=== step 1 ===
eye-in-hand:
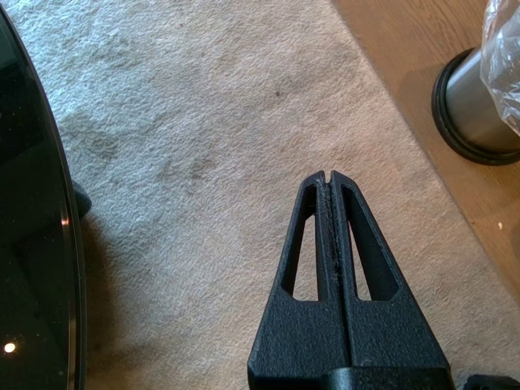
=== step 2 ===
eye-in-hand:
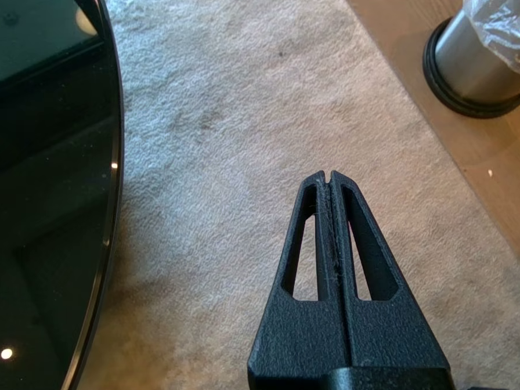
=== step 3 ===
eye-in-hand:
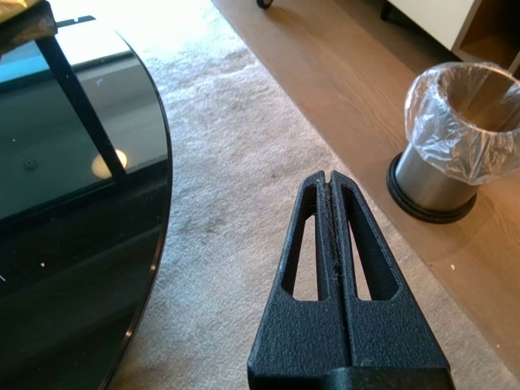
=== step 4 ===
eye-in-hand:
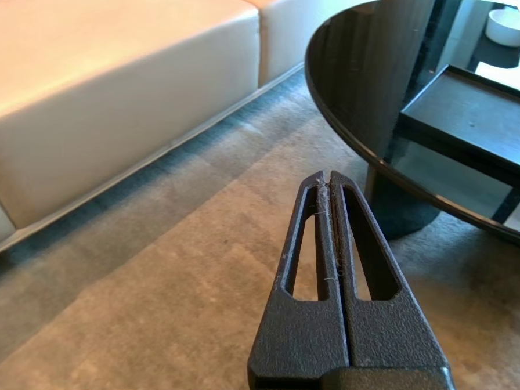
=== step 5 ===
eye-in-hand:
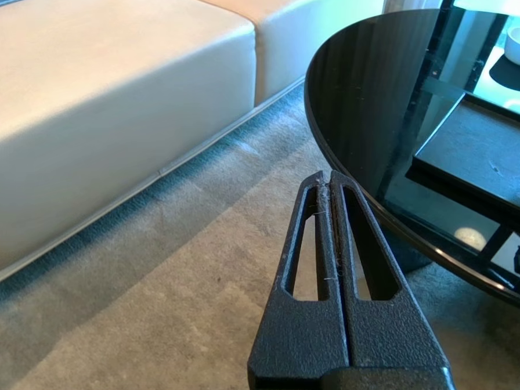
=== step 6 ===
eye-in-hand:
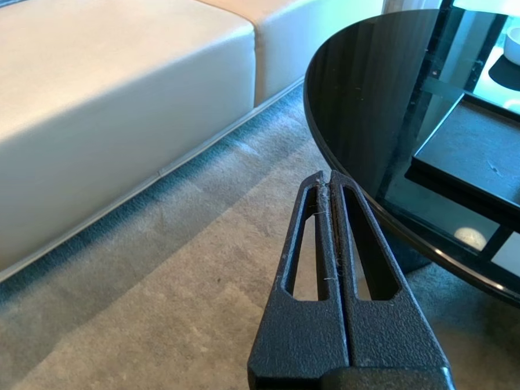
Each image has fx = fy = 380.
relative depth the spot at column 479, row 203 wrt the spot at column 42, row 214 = -27.8 centimeters
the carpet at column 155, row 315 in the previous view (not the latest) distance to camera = 86.2 centimeters
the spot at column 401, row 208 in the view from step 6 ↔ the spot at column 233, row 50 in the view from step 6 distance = 67.7 centimeters
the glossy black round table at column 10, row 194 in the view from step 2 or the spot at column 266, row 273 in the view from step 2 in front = The glossy black round table at column 10, row 194 in the view from step 2
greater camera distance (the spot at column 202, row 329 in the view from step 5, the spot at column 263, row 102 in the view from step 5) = The spot at column 263, row 102 in the view from step 5
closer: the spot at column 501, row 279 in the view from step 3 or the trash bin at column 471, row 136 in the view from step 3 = The trash bin at column 471, row 136 in the view from step 3
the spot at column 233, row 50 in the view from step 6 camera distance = 98.7 centimeters
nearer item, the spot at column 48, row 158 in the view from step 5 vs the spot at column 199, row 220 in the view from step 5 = The spot at column 48, row 158 in the view from step 5
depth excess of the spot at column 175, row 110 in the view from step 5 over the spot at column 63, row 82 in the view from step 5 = 19.0 centimeters
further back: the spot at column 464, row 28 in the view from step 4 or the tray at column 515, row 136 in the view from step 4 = The spot at column 464, row 28 in the view from step 4
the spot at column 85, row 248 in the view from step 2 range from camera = 26.9 centimeters
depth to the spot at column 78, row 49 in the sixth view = 82.4 centimeters
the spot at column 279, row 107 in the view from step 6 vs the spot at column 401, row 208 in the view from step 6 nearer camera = The spot at column 401, row 208 in the view from step 6
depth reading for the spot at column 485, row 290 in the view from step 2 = 66.0 centimeters
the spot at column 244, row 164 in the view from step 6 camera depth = 126.6 centimeters
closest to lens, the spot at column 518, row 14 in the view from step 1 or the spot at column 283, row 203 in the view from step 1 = The spot at column 518, row 14 in the view from step 1
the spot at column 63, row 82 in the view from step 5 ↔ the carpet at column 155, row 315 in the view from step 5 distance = 50.8 centimeters
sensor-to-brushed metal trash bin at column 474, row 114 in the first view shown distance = 61.6 centimeters
